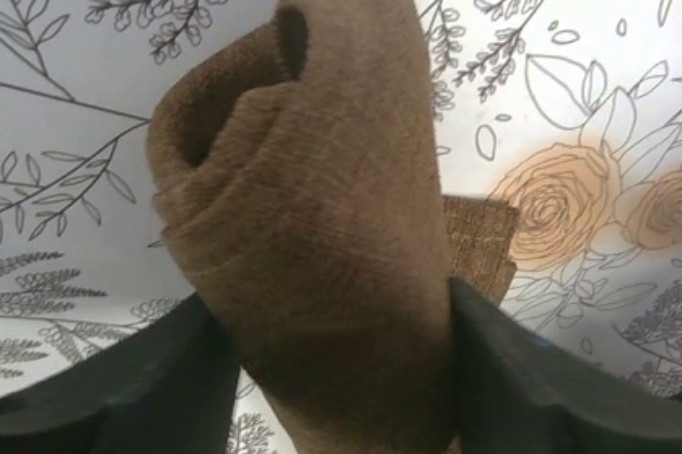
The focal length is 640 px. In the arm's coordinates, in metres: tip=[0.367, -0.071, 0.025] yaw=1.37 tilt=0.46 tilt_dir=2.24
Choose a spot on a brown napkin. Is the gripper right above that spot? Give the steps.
Brown napkin: pixel (292, 150)
Going straight down, the gripper lands at: (341, 289)
Error right in the image ~ -0.016 m
Error up in the image ~ 0.050 m
Image right, in the arm's axes = (cos(yaw), sin(yaw)) = (cos(1.37), sin(1.37)) = (0.199, 0.980)
Image up, in the arm's axes = (-sin(yaw), cos(yaw)) = (-0.980, 0.199)
Move = error right * image right + error up * image up = -0.016 * (0.199, 0.980) + 0.050 * (-0.980, 0.199) = (-0.052, -0.006) m
New position = tip + move = (0.367, -0.071) + (-0.052, -0.006) = (0.315, -0.077) m
Length of the move = sqrt((-0.052)**2 + (-0.006)**2) = 0.052 m
Lined up (within 0.02 m)? 0.052 >= 0.02, so no
